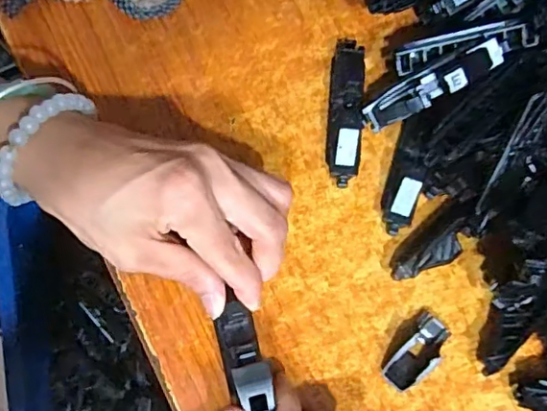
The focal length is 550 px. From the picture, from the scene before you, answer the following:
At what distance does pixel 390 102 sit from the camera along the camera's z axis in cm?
29.3

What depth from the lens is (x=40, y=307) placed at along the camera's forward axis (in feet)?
1.974

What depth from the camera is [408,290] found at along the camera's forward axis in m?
0.297

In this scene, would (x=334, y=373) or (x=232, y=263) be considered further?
(x=334, y=373)

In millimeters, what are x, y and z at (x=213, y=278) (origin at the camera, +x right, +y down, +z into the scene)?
(-28, 35, 259)

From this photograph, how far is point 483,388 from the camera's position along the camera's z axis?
0.291 meters

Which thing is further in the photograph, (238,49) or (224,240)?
(238,49)

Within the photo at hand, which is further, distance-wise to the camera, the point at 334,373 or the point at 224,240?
the point at 334,373

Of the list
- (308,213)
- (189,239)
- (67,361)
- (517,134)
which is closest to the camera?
(189,239)

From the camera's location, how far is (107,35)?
30.8cm

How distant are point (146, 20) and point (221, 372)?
0.196 m

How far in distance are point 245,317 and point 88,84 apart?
153 mm

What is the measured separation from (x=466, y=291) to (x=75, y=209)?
0.207 metres

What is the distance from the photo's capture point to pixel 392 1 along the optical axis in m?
0.308

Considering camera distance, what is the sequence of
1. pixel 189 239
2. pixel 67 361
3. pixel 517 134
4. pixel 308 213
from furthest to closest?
pixel 67 361, pixel 308 213, pixel 517 134, pixel 189 239

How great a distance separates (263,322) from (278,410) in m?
0.048

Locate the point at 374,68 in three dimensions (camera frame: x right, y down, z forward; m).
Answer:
(0.060, -0.081, 0.324)

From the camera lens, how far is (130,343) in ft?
2.126

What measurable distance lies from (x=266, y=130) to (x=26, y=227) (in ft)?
1.273

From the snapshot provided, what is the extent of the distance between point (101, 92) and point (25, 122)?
73mm

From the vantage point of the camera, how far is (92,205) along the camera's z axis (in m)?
0.227

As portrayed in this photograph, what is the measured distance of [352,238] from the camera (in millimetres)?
300

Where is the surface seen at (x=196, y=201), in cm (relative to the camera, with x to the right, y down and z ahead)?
(-3.1, -0.2, 22.2)
